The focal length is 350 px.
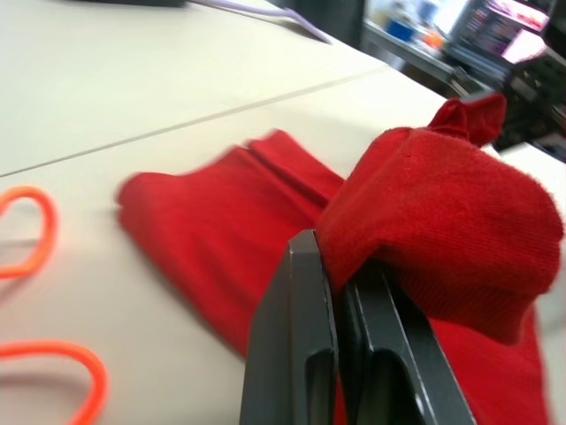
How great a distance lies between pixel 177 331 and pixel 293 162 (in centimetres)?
15.6

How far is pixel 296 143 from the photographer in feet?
0.944

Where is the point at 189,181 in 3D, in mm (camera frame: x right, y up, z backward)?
(-57, 18, -212)

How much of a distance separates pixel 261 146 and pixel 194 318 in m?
0.151

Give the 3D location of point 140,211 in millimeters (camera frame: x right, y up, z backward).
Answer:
(-74, 0, -179)

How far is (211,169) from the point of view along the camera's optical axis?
0.758 feet

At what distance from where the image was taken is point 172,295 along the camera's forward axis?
155 millimetres

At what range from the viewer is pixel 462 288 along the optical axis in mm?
66

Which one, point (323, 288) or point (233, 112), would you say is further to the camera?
point (233, 112)

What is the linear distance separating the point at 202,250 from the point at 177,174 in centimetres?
6.5

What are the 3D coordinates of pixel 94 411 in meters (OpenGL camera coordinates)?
(-0.061, -0.064, -0.111)

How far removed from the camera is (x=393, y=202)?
7.0 centimetres

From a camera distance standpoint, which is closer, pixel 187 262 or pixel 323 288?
pixel 323 288

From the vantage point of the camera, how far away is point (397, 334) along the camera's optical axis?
57 millimetres

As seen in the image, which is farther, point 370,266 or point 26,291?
point 26,291

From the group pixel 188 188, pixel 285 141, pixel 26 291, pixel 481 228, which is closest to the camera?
pixel 481 228

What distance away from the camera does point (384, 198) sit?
72 mm

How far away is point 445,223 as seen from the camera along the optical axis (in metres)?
0.062

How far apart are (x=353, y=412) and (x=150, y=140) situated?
0.216 metres

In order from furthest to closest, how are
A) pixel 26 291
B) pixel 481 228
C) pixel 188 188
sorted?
pixel 188 188, pixel 26 291, pixel 481 228

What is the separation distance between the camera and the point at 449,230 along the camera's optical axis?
0.062 m

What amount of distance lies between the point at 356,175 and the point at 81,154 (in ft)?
0.587

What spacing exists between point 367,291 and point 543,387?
18.7cm
